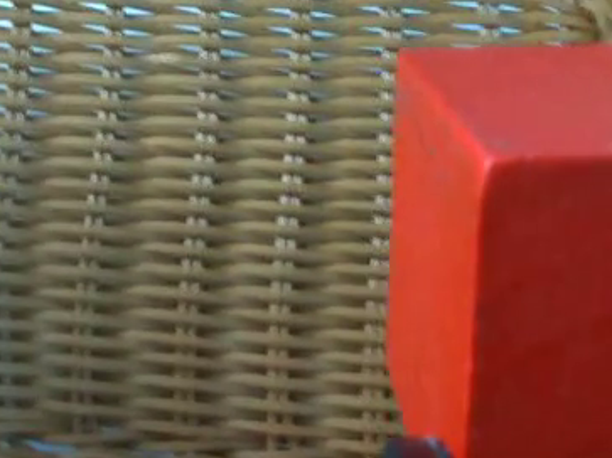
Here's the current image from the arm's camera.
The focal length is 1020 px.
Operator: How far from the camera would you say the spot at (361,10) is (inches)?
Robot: roughly 10.9 inches
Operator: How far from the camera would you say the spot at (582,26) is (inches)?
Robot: roughly 11.0 inches
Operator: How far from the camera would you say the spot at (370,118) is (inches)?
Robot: roughly 10.7 inches
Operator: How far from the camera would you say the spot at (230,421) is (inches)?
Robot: roughly 10.1 inches
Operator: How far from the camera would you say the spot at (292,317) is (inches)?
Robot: roughly 10.3 inches
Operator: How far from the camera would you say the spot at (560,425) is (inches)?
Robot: roughly 4.3 inches
